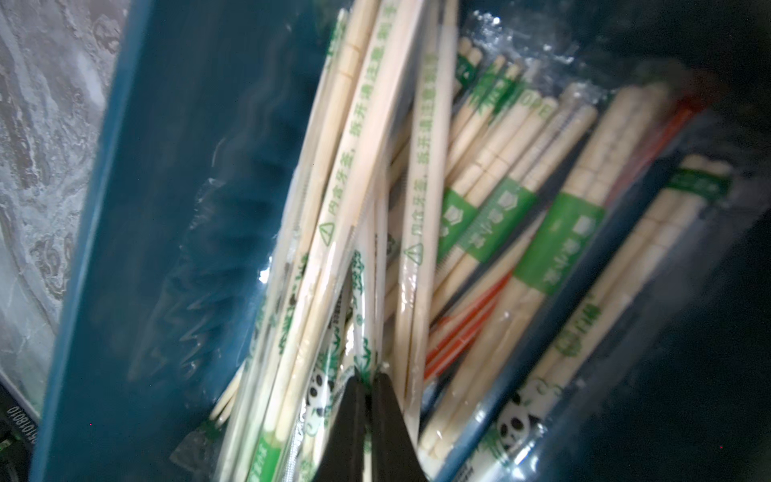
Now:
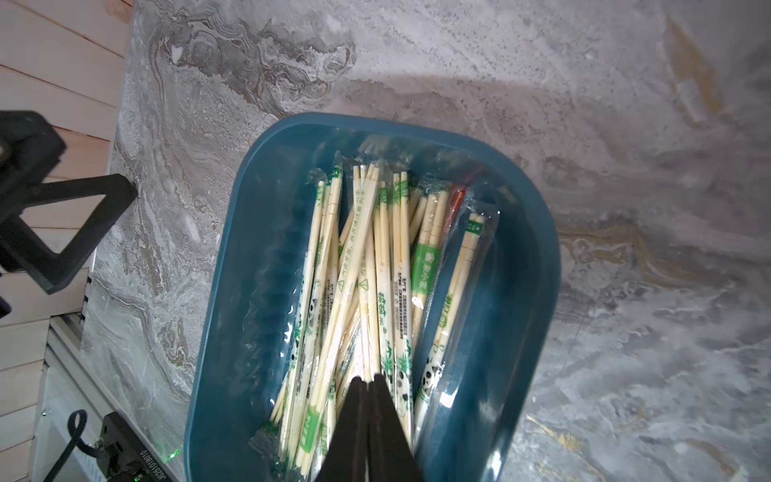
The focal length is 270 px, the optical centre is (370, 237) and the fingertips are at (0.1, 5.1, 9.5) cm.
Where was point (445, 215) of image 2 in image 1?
[640, 145]
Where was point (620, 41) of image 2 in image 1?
out of view
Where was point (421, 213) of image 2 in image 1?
[584, 132]
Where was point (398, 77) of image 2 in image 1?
out of view
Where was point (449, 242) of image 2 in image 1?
[622, 204]
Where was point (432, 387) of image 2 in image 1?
[522, 447]
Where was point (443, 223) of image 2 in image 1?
[632, 161]
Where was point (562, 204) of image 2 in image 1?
out of view
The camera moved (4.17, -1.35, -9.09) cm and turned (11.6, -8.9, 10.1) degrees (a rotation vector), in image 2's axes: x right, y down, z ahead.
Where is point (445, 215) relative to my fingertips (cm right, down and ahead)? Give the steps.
In image 1: (640, 145)
Lens distortion: small
Without the rotation = (640, 145) rotated by (-11.6, 8.9, -10.1) degrees = (695, 138)
Disparity in x = 695 - 445 = 250 px
Pixels from centre = 695 - 370 = 325 px
Depth = (focal length × move right - pixels from centre × move ahead) / disparity = (270 × 4.17 - 325 × (-9.09)) / 250 = (1125.9 - (-2954.25)) / 250 = 4080.15 / 250 = 16.3 cm
Right of the camera = (x - centre x) × depth / focal length = (445 - 370) × 16.3 / 270 = 4.5 cm
Down from the camera = (y - centre y) × depth / focal length = (215 - 237) × 16.3 / 270 = -1.3 cm
Offset = (right, down, depth) - fingertips = (4.5, -1.3, 16.3) - (0.1, 5.1, 9.5) = (4.4, -6.4, 6.8) cm
Between the fingers? no
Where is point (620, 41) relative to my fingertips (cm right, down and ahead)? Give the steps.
In image 1: out of view, so can't triangulate
Estimated depth ≈ 13.6 cm
Right of the camera ≈ 12.7 cm
Down from the camera ≈ -9.2 cm
Offset = (right, down, depth) - fingertips = (12.7, -9.2, 13.6) - (0.1, 5.1, 9.5) = (12.6, -14.3, 4.1) cm
Between the fingers? no
